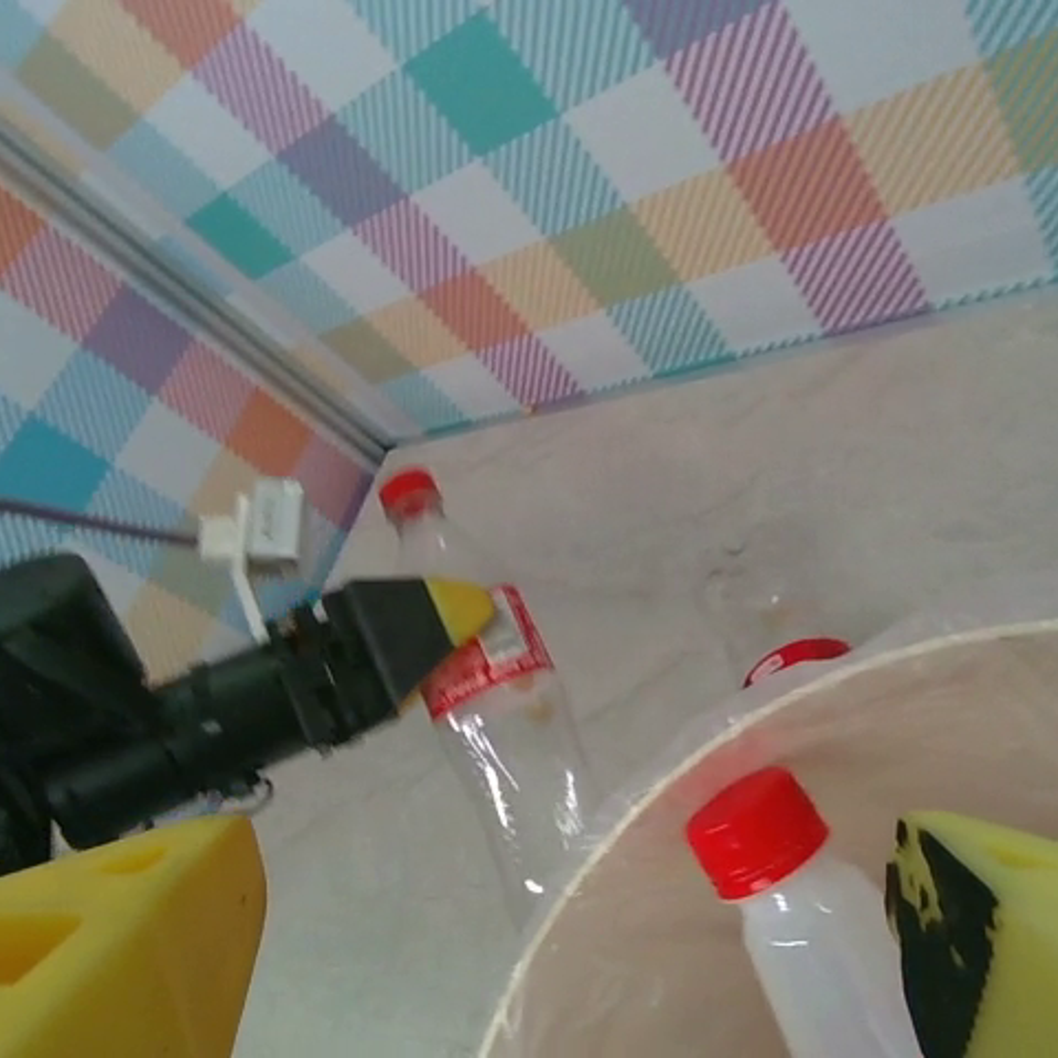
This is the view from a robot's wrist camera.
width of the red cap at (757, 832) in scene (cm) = 2.9
